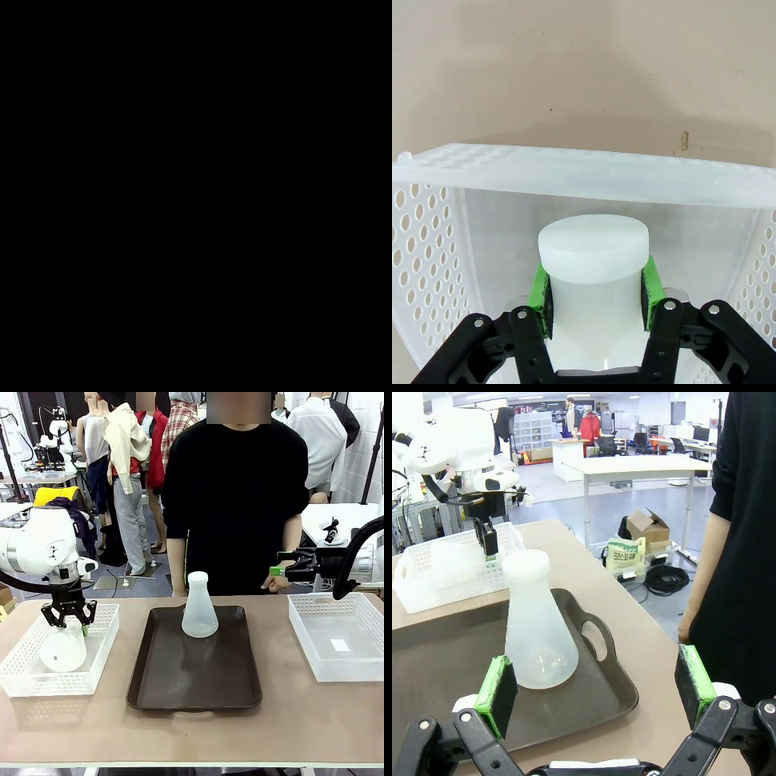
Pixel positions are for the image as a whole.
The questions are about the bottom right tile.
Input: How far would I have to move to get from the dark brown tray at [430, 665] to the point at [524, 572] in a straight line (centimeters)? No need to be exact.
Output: Approx. 26cm
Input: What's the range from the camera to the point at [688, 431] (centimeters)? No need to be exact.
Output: Approx. 506cm
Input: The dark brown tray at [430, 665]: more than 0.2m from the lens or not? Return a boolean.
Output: True
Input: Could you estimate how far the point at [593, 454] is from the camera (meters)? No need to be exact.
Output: Approx. 5.47m
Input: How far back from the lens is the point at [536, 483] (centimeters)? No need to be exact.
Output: Approx. 527cm
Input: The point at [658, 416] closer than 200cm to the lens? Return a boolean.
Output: False
